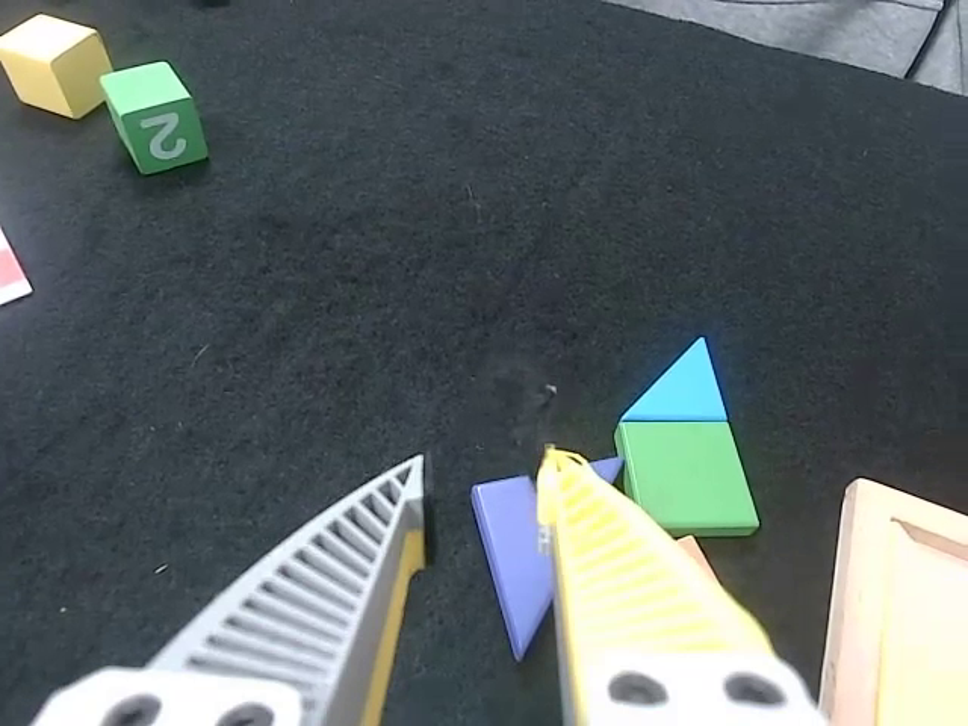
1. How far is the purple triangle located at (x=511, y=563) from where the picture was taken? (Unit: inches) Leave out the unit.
7.1
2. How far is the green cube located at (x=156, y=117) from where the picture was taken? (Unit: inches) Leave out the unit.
10.1
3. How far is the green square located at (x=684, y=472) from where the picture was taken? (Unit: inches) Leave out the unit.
7.8
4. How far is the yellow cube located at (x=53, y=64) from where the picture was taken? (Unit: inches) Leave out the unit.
10.4
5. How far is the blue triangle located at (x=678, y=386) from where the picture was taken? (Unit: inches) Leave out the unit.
8.5
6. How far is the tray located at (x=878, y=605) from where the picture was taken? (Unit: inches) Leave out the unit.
7.1
